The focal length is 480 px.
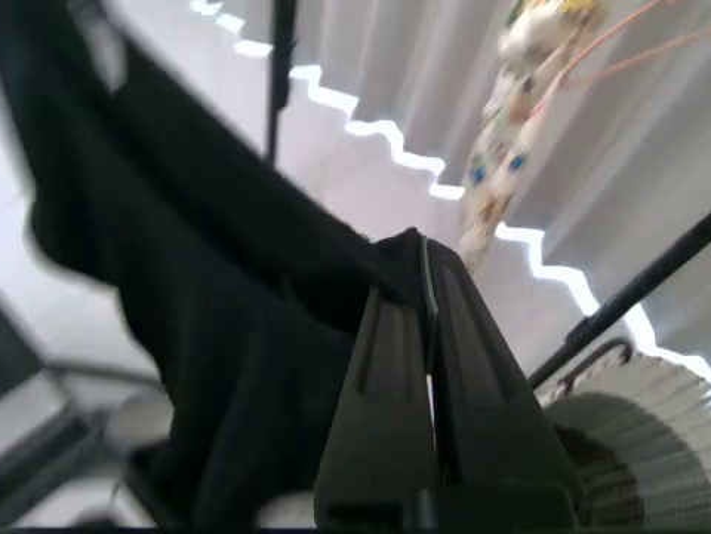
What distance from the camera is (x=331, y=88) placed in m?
1.581

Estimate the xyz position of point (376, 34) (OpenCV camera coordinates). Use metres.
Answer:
(0.060, -0.645, 1.326)

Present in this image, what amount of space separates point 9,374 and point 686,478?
1.046 meters

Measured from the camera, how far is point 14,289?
1112 mm

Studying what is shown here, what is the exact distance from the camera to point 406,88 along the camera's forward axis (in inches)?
54.40

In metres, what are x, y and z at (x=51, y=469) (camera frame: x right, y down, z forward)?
(-0.310, 0.206, 0.494)

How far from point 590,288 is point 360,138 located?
0.854m

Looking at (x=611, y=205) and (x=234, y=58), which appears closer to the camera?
(x=611, y=205)

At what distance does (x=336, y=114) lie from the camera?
162.0 cm

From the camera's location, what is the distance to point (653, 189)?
1.055m

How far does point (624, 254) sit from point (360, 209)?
28.81 inches

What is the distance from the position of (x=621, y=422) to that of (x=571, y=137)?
663 millimetres

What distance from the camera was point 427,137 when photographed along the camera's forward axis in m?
1.451

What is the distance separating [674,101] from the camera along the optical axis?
92.6cm

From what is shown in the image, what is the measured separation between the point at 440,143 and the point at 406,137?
0.449 feet

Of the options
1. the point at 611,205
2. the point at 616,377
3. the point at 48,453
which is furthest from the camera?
the point at 611,205

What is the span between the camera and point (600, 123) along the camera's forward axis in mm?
1070

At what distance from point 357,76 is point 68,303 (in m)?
1.001

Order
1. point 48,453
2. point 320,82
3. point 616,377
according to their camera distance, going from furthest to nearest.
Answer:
point 320,82 → point 616,377 → point 48,453

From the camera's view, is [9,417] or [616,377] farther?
[616,377]

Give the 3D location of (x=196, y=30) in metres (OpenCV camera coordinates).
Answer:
(-0.573, -0.851, 1.737)

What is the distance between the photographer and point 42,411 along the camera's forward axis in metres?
0.505
